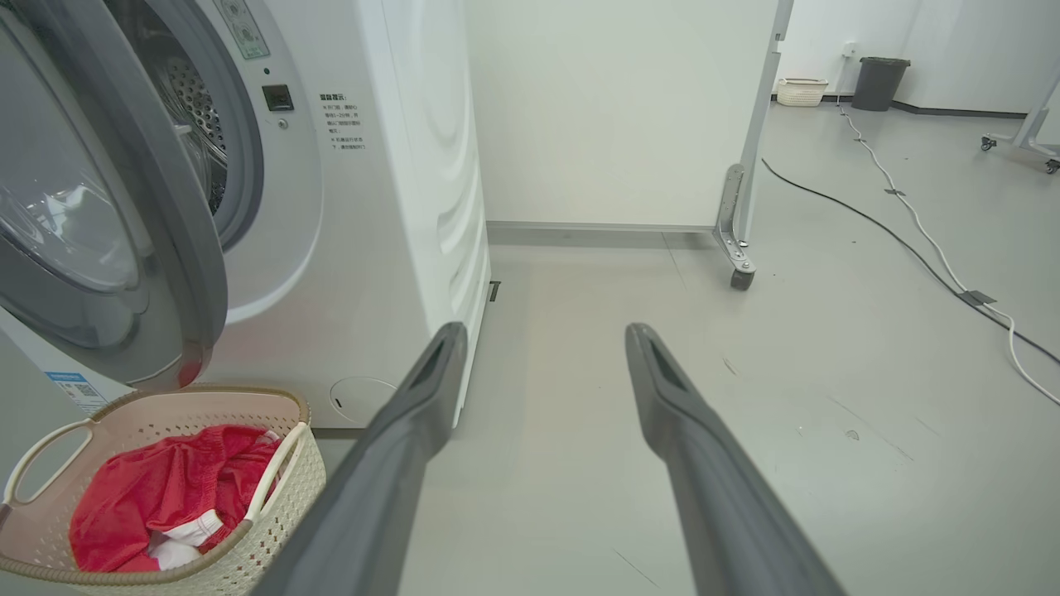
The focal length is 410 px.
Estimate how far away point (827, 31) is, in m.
2.394
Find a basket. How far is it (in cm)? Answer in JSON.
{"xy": [282, 487], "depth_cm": 39.1}
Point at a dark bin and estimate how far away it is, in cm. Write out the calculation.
Position in the image: (877, 82)
Opposite edges: (858, 79), (897, 87)
Span in the image = √((897 − 858)² + (87 − 79)²) = 40 px
Real span ≈ 22.4 cm
Depth = focal length × real span ÷ span in the image = 410 × 22.4 ÷ 40 = 229.6 cm
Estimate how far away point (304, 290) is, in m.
0.423
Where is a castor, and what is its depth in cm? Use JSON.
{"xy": [737, 272], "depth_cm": 86.5}
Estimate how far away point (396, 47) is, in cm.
34.2
